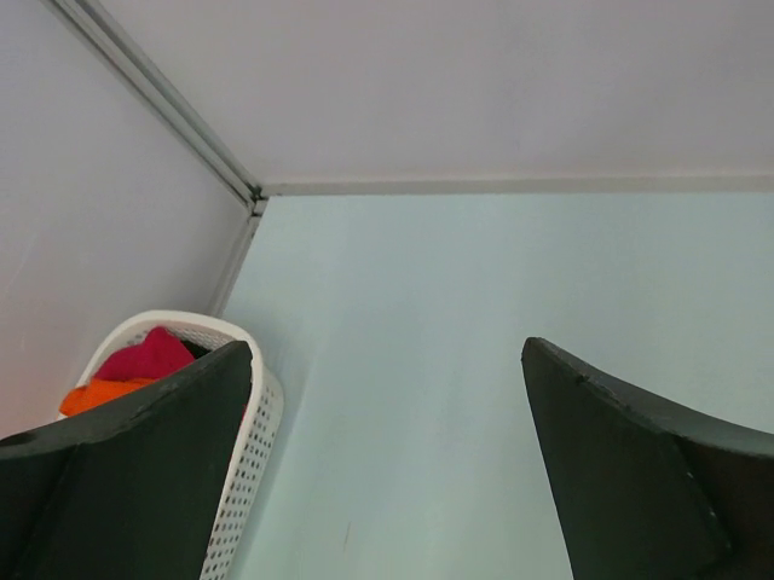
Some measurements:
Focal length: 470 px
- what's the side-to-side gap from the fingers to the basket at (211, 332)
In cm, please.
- Left 18.7 centimeters.
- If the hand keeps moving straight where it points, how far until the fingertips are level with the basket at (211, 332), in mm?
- 203 millimeters.
